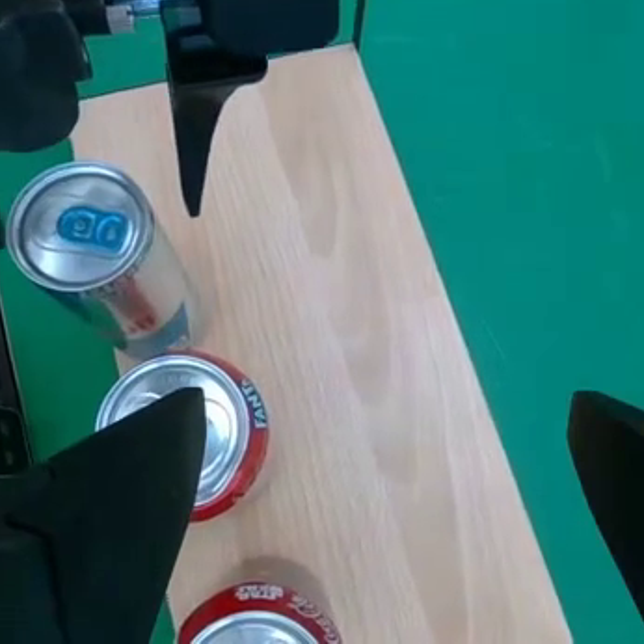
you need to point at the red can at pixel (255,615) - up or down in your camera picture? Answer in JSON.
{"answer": "down"}
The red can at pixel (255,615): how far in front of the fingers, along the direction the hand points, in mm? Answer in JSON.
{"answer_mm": 64}
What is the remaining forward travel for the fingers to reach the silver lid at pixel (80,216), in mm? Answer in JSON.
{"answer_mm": 125}
